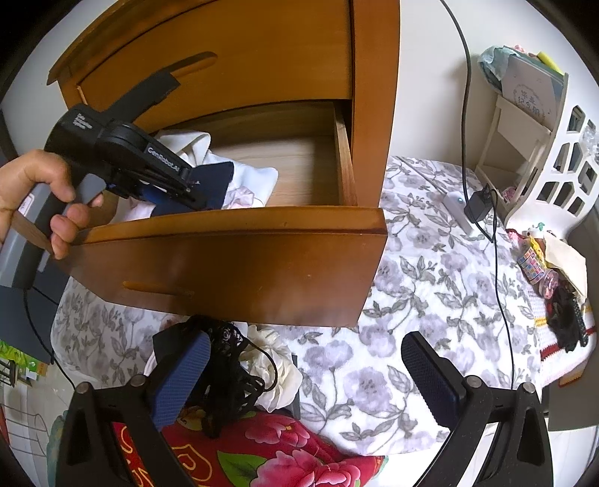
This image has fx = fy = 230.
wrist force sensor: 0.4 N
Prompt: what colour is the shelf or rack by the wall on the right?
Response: white

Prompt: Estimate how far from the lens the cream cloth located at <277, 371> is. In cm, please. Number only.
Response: 24.9

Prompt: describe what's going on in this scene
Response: a hand on the left holds a black and grey handheld device with a gripper over an open wooden drawer with some clothes in it. below and to the right there's fabric with a grey flower print, along with a pile of dark and cream cloth and a red flowered fabric. a white shelf or rack with bits and pieces on it stands by the wall on the right.

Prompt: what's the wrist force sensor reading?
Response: 0.4 N

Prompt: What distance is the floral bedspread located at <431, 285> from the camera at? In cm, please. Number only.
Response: 36.2

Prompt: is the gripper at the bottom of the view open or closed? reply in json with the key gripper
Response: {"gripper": "open"}

